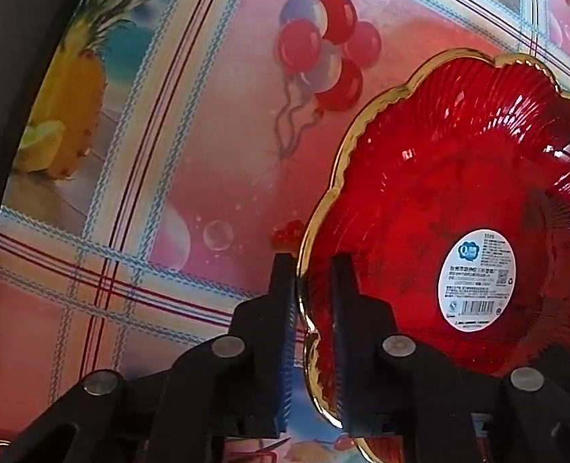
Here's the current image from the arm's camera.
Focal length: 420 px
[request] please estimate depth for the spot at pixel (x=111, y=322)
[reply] ~12.7 cm
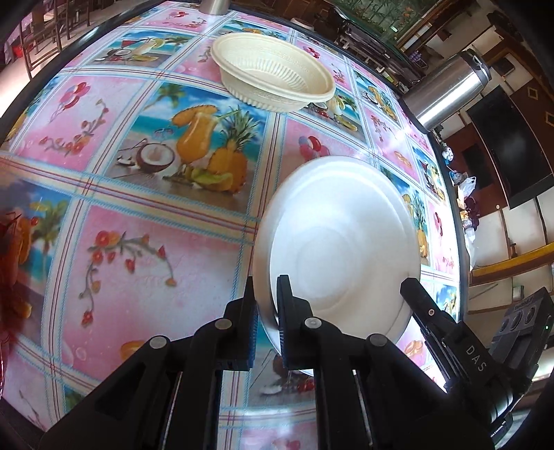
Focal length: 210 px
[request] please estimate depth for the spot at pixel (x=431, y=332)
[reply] ~11.1 cm
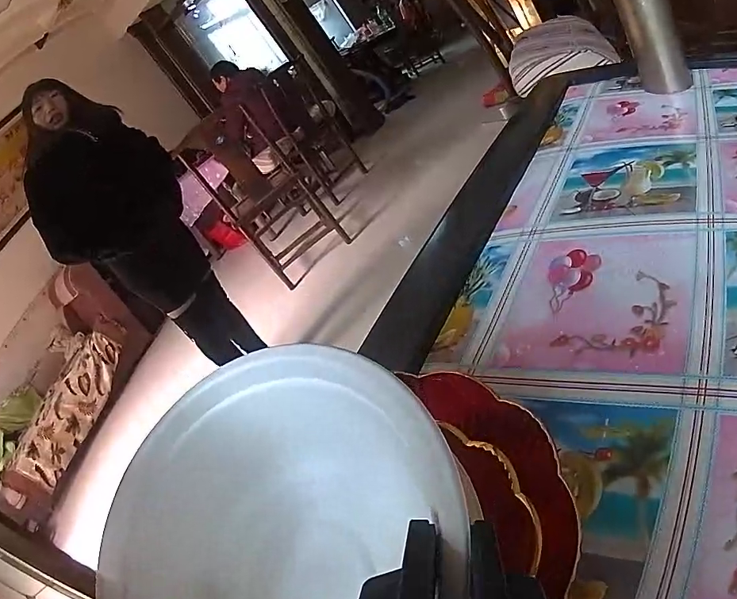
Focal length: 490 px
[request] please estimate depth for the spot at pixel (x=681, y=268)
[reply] ~27.2 cm
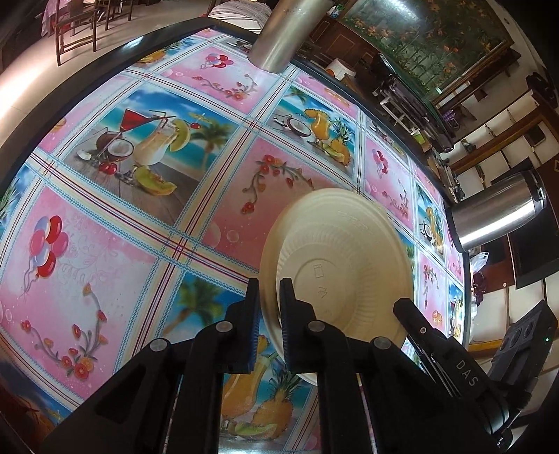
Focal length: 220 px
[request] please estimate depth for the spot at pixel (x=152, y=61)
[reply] ~18.5 cm
